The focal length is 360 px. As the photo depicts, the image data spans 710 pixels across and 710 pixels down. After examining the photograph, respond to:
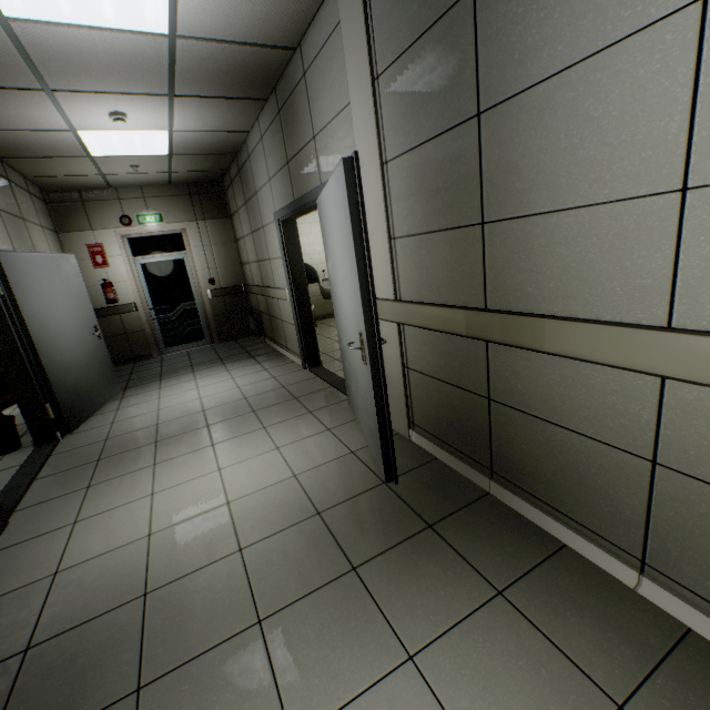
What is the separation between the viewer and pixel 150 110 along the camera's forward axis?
3779 mm

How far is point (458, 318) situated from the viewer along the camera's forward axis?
2.07 m

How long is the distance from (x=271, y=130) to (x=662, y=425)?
14.9 feet

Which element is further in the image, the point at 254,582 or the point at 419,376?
the point at 419,376

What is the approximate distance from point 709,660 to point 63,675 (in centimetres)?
258

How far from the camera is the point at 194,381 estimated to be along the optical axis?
5.47m

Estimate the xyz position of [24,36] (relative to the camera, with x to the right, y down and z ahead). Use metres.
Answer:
(-2.27, -2.19, 2.44)

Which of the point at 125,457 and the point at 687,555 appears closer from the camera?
the point at 687,555

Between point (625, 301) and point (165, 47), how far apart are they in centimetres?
363

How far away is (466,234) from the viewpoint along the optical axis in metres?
1.92

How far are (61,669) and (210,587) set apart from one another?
25.1 inches

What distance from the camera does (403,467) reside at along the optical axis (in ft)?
8.64

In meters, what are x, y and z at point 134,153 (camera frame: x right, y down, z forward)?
(-3.10, -2.83, 4.99)

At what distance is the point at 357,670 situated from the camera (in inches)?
55.4

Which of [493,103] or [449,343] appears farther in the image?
[449,343]

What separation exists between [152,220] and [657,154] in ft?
26.0

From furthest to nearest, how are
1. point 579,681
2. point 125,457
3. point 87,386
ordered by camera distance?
point 87,386 > point 125,457 > point 579,681

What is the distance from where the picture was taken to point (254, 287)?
6.95 m

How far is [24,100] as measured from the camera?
3.24 m

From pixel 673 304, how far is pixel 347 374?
248 centimetres

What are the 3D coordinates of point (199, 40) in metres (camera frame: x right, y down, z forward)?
(-1.22, -2.45, 2.77)

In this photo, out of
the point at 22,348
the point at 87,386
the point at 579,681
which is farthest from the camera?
the point at 87,386

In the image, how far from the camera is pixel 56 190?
6.22 meters
